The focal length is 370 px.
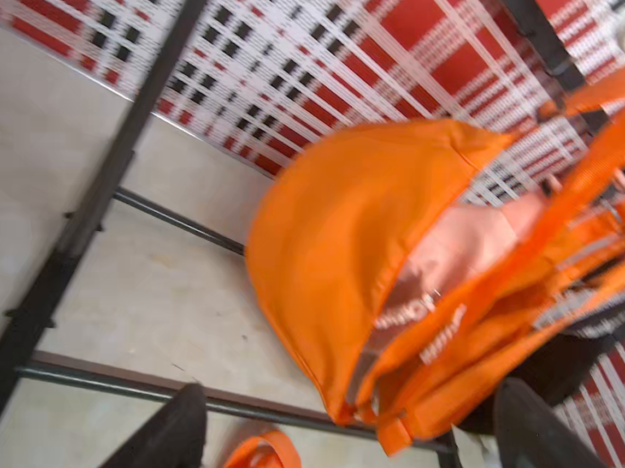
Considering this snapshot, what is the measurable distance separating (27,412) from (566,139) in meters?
0.809

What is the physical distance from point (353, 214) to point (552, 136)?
51.0 centimetres

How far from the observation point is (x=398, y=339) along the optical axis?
1.224 ft

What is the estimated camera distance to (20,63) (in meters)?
0.458

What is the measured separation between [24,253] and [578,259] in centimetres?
56.3

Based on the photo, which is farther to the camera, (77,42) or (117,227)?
(77,42)

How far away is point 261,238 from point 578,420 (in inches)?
30.60

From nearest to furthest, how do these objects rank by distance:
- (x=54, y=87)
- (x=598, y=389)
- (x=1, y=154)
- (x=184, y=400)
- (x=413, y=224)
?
(x=184, y=400) → (x=413, y=224) → (x=1, y=154) → (x=54, y=87) → (x=598, y=389)

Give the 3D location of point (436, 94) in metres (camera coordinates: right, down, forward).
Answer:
(0.206, -0.216, 0.569)

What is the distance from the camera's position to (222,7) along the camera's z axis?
47.7 cm

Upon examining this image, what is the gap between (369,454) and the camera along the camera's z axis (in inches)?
20.12

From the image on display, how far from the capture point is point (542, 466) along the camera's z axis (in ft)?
0.237

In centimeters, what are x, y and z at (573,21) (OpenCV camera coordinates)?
(37.2, -28.3, 46.1)

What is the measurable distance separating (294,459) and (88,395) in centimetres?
21.1

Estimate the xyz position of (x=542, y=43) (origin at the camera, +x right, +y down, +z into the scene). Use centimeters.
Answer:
(31.7, -24.5, 45.3)

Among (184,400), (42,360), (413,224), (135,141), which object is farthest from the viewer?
(42,360)

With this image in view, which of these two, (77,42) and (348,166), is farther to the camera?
(77,42)

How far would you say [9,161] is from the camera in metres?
0.400

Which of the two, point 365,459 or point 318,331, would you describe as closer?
point 318,331

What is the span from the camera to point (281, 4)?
0.470 meters

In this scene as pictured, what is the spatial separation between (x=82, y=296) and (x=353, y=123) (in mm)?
441

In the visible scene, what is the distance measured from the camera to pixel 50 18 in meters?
0.489

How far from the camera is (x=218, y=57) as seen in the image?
533mm
